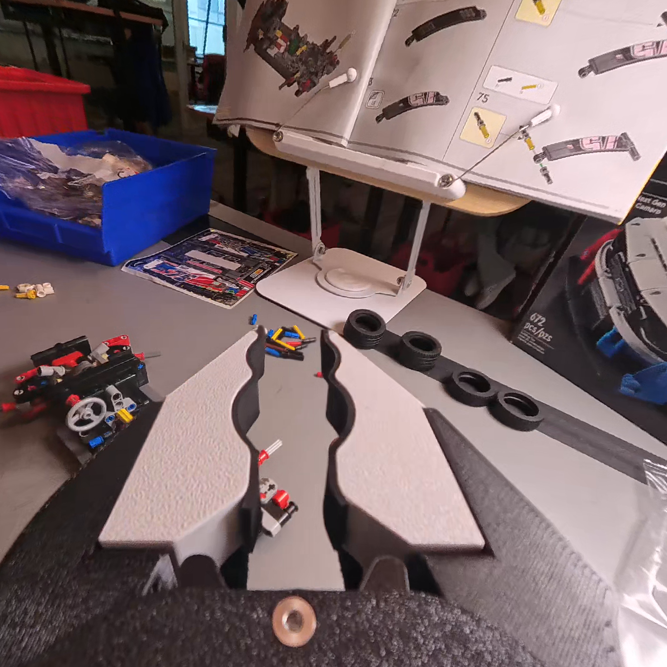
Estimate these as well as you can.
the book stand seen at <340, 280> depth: 503mm
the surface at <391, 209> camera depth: 2684mm
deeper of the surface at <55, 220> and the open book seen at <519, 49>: the surface at <55, 220>
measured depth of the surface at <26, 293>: 359mm
